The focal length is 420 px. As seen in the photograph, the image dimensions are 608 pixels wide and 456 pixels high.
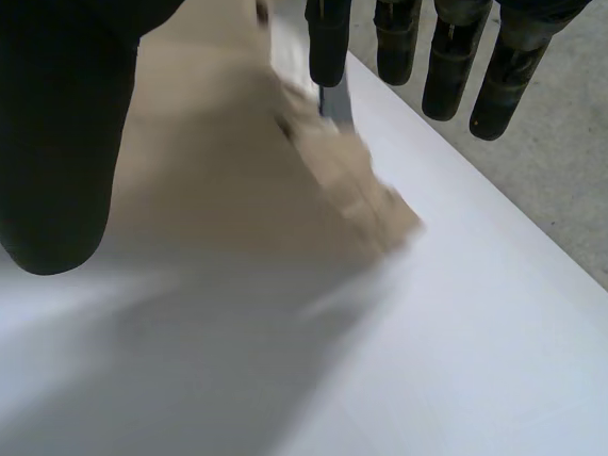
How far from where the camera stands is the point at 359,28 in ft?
2.32

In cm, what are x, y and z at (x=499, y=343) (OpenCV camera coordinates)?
(19.1, 11.2, 40.1)

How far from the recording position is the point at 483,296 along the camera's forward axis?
16.99 inches

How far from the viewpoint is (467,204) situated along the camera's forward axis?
541 millimetres

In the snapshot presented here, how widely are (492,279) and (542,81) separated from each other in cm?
31.2

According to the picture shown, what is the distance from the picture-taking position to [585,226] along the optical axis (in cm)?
58.5

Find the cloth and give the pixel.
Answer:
[222, 161]

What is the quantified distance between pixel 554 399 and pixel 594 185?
323 mm

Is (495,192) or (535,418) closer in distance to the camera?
(535,418)

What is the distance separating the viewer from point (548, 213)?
0.61 m

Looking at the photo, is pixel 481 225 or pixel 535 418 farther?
pixel 481 225

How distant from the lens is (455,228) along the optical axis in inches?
19.16

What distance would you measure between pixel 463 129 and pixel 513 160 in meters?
0.09

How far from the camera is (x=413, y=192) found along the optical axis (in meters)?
0.49

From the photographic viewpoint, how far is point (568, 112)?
0.57 meters

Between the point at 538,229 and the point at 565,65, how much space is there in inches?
8.90

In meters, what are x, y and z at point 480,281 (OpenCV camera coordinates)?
(0.189, 0.058, 0.444)
